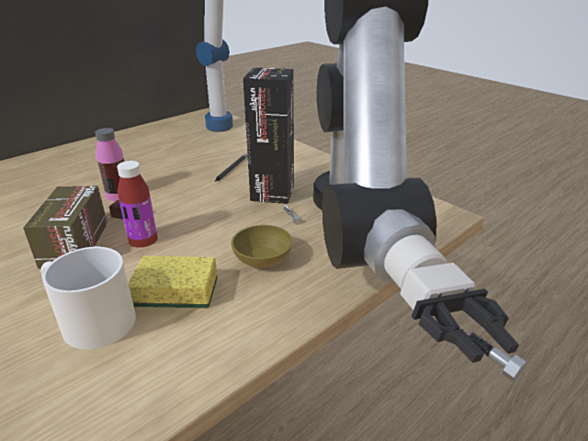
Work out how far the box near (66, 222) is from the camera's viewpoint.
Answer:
Around 26.0 in.
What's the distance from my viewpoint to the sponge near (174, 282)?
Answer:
23.8 in.
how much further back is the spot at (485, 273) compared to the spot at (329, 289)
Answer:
Depth difference is 58.3 in.
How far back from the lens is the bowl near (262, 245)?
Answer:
I'd estimate 28.6 in.
